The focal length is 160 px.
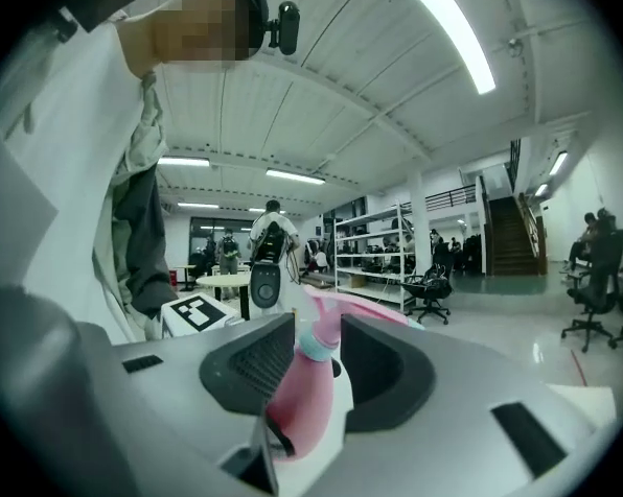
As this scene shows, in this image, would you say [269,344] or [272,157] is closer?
[269,344]

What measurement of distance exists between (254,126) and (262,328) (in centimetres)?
262.1

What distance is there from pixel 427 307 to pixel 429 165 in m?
2.471

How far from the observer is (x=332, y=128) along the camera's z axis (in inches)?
75.99

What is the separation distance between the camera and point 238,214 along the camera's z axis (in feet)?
16.900

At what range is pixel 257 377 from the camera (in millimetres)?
71

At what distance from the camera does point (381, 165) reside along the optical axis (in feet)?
9.291

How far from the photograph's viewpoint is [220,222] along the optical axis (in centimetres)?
495.4

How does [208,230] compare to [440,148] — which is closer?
[440,148]

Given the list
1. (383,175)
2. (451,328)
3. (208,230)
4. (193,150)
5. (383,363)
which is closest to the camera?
(383,363)

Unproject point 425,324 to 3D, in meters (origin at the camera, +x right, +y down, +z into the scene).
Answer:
(1.623, 1.107, 1.866)

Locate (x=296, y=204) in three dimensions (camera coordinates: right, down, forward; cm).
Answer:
(-48.6, -141.4, 491.3)

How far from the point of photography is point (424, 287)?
1910mm

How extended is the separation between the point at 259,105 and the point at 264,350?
2.356m

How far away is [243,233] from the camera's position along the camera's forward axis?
5245 millimetres

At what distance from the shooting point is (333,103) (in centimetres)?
147.3

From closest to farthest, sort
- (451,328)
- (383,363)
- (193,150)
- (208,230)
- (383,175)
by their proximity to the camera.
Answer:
(383,363), (451,328), (193,150), (383,175), (208,230)

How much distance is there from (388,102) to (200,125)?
256.0 centimetres

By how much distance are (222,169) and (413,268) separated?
4.326m

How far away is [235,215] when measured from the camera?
16.765ft

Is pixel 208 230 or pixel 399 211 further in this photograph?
pixel 208 230

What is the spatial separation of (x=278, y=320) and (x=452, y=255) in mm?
2807

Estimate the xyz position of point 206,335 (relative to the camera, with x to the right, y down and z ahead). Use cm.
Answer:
(-5.2, 4.4, 6.5)
